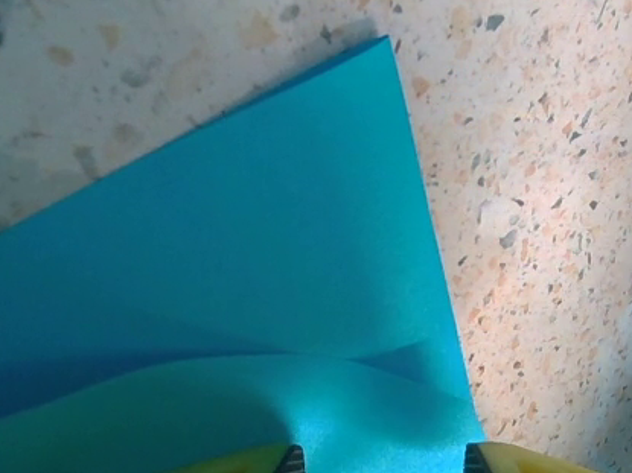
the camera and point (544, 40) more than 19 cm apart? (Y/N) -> N
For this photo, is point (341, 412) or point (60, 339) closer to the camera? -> point (60, 339)
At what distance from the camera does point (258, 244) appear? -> 7.4 cm
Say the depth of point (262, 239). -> 7.4 cm
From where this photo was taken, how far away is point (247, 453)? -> 8.3 cm
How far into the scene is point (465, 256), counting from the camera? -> 10.1 cm
